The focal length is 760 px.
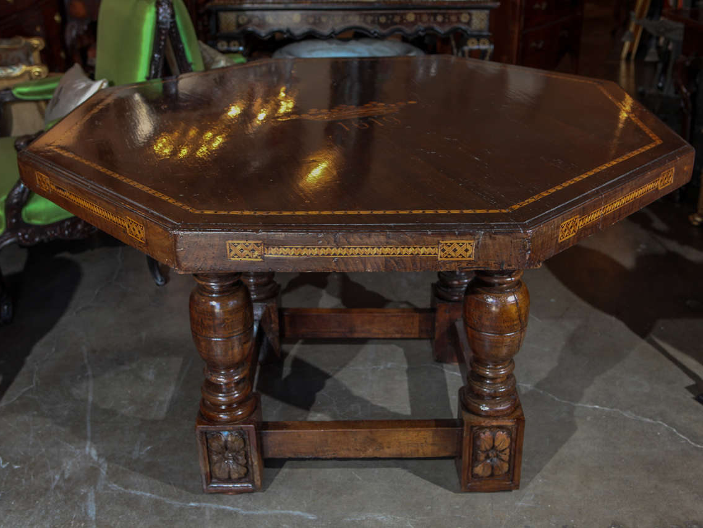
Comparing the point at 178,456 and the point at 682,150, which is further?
the point at 178,456

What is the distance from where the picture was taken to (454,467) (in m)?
2.04

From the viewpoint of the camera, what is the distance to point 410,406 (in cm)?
230

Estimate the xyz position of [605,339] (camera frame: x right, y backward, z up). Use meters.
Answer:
(0.89, -2.64, -0.26)

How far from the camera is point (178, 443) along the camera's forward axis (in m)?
2.15

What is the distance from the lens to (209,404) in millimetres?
1891

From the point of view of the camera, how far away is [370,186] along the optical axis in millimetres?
1569

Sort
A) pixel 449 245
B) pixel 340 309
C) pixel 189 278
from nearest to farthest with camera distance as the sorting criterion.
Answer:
pixel 449 245 < pixel 340 309 < pixel 189 278

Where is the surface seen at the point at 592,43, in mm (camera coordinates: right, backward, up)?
(2717, -8554, 2494)

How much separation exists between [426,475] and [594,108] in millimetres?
1106

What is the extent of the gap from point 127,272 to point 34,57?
5.19ft

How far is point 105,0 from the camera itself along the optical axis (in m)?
3.17

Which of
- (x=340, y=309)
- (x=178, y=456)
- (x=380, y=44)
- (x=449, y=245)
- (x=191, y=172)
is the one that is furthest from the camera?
(x=380, y=44)

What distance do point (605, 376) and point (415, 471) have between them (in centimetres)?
78

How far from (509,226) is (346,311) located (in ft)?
3.71

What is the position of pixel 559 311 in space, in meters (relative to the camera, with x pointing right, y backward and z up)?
(0.78, -2.84, -0.18)

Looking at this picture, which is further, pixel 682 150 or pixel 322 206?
pixel 682 150

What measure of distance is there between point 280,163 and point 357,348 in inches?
42.7

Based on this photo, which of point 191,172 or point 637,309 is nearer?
point 191,172

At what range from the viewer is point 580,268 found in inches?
126

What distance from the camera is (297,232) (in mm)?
1395

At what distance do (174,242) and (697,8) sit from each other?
3.26 meters

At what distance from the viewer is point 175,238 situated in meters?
1.41
